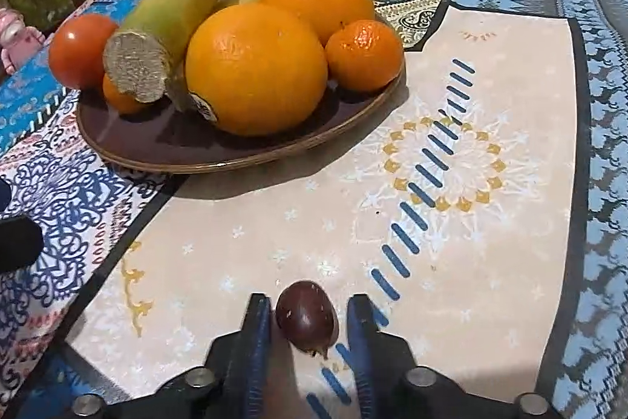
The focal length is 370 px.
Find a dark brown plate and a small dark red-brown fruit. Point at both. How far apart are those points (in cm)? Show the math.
Dark brown plate: at (171, 143), depth ≈ 17.2 cm
Small dark red-brown fruit: at (305, 315), depth ≈ 11.7 cm
Gap across the image ≈ 9.4 cm
Depth gap = 17.2 − 11.7 = 5.5 cm
Total distance = √(gap across the image² + depth gap²) = √(9.4² + 5.5²) = 10.9 cm
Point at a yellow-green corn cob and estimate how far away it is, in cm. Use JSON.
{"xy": [171, 9], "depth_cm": 13.5}
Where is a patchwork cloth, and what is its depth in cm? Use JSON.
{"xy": [498, 179], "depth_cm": 13.9}
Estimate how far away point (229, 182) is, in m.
0.163
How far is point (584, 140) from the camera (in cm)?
12.9
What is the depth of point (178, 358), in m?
0.123
